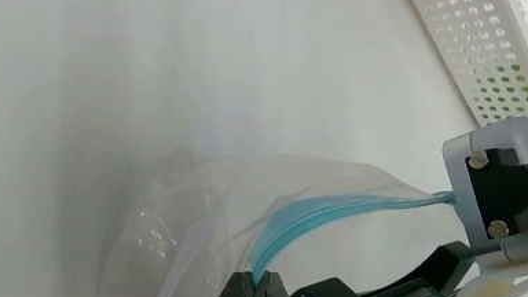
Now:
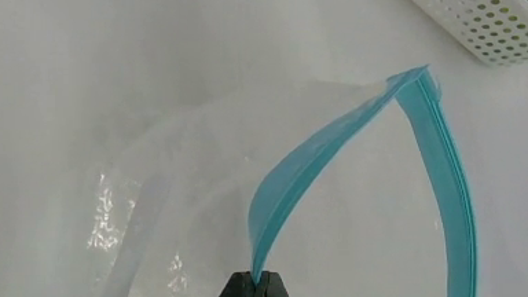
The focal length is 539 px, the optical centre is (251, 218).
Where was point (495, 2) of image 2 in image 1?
[520, 78]
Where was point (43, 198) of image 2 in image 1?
[37, 142]
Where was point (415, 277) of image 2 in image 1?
out of view
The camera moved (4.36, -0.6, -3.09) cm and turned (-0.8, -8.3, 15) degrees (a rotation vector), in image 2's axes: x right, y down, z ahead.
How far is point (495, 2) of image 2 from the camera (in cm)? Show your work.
Same point in image 1: (520, 78)
Lens distortion: small
Corrected for the turn = (520, 78) rotated by (0.8, 8.3, -15) degrees = (574, -24)
Disparity in x = 574 - 495 = 79 px
Pixels from centre = 574 - 251 = 323 px
Depth = (focal length * move right - pixels from centre * move ahead) / disparity = (539 * 4.36 - 323 * (-3.09)) / 79 = (2350.04 - (-998.07)) / 79 = 3348.11 / 79 = 42.4 cm
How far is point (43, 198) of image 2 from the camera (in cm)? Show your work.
Same point in image 1: (37, 142)
Lens distortion: small
Corrected for the turn = (37, 142) rotated by (0.8, 8.3, -15) degrees = (110, 184)
Disparity in x = 110 - 43 = 67 px
Pixels from centre = 110 - 251 = -141 px
Depth = (focal length * move right - pixels from centre * move ahead) / disparity = (539 * 4.36 - (-141) * (-3.09)) / 67 = (2350.04 - 435.69) / 67 = 1914.35 / 67 = 28.6 cm
